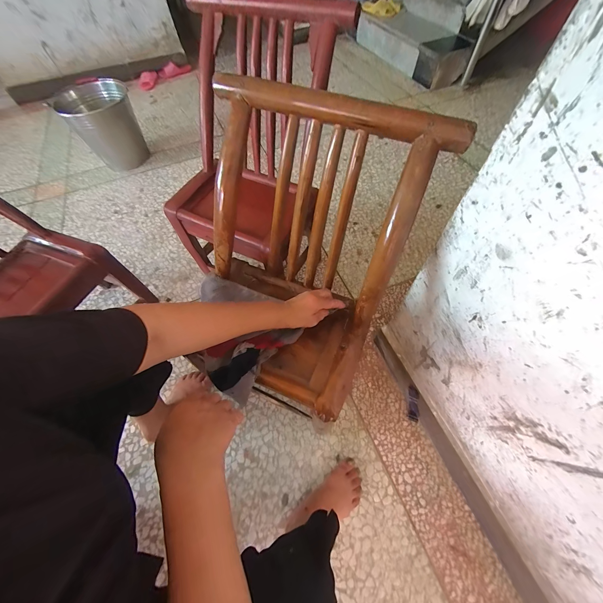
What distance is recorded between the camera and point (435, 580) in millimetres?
573

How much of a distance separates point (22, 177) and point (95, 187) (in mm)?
356

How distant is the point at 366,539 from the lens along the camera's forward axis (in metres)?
0.61

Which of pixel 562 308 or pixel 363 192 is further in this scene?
pixel 363 192

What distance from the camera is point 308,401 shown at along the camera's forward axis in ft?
1.58

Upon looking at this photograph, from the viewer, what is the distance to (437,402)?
2.057ft

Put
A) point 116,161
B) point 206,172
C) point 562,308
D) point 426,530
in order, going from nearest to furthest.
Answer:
point 562,308 < point 426,530 < point 206,172 < point 116,161

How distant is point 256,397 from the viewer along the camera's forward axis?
0.77 m

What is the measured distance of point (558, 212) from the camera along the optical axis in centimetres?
26.5

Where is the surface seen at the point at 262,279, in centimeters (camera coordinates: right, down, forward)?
(-9.5, -5.2, 62.4)

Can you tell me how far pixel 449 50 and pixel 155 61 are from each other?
203.3 centimetres

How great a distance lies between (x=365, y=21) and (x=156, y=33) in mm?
1549

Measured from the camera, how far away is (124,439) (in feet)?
2.39

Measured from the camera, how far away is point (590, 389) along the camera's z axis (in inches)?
11.65

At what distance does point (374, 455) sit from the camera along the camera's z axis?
69.3 cm

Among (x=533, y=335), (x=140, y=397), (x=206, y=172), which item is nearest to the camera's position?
(x=533, y=335)

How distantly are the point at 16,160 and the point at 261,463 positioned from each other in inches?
82.18

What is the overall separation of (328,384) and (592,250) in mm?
387

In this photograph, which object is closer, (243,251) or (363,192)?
(243,251)

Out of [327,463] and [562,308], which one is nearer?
[562,308]

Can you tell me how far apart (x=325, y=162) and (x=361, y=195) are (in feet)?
2.78

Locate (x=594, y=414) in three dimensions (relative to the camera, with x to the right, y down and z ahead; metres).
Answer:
(0.342, 0.131, 0.302)

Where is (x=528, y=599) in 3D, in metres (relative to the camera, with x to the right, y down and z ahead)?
(0.471, 0.618, 0.535)
